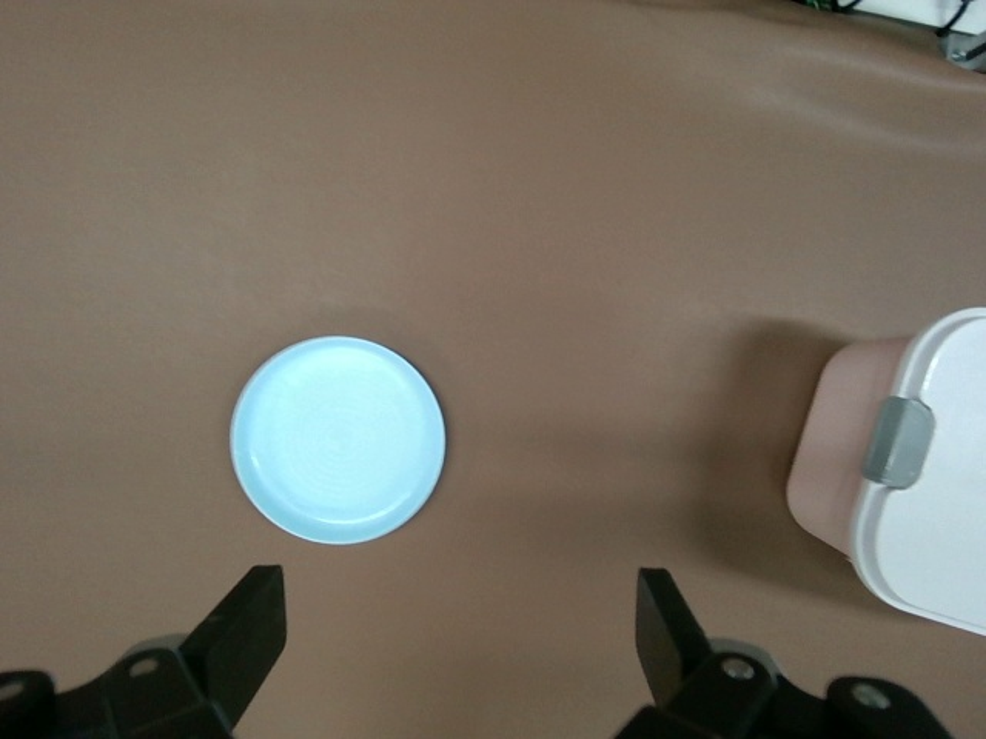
Q: need width of the light blue plate located at (336, 438)
Tell me briefly.
A: Something like 19 centimeters.
Q: What distance separates the light blue plate located at (336, 438) from the camera? Answer in a sentence.
A: That's 54 centimeters.
